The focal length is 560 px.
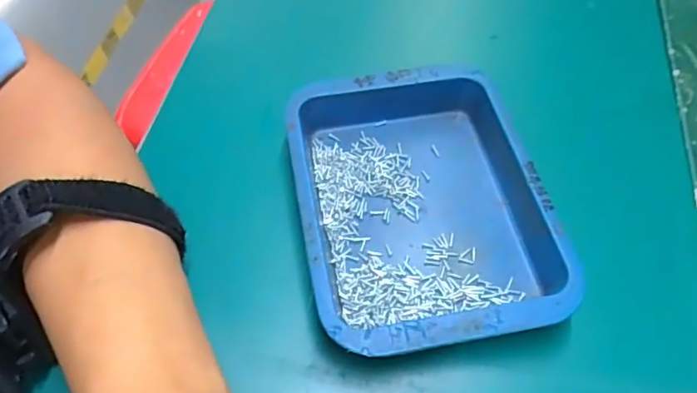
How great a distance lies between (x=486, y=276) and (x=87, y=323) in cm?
17.6

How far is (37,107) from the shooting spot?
0.866 ft

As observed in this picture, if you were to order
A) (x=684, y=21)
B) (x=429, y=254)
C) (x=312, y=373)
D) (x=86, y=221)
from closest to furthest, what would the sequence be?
(x=86, y=221) < (x=312, y=373) < (x=429, y=254) < (x=684, y=21)

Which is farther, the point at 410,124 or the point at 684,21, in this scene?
the point at 684,21

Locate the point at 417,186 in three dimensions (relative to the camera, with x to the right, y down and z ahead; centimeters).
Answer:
(3.7, -0.6, 30.3)

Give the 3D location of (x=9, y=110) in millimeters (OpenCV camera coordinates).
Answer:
(-156, -40, 259)

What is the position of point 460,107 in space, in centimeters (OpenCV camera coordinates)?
(6.6, -5.2, 33.0)

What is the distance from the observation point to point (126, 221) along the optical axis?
9.20 inches

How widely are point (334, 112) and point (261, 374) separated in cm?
14.9

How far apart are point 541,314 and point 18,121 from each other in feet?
0.820

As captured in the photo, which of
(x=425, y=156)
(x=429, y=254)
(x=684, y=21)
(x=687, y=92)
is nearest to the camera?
(x=429, y=254)

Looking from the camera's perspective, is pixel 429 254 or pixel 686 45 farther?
pixel 686 45

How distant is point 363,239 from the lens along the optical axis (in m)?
0.285

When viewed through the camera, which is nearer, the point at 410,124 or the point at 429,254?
the point at 429,254

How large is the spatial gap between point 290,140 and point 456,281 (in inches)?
4.38

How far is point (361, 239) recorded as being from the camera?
0.934 ft

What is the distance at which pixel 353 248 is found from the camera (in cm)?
28.2

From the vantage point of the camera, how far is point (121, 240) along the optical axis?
0.231 metres

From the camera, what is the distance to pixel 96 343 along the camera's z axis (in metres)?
0.196

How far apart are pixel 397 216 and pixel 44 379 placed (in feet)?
0.586

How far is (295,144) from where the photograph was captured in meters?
0.294

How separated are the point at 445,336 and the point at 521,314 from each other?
0.034 meters

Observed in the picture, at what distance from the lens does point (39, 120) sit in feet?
0.864
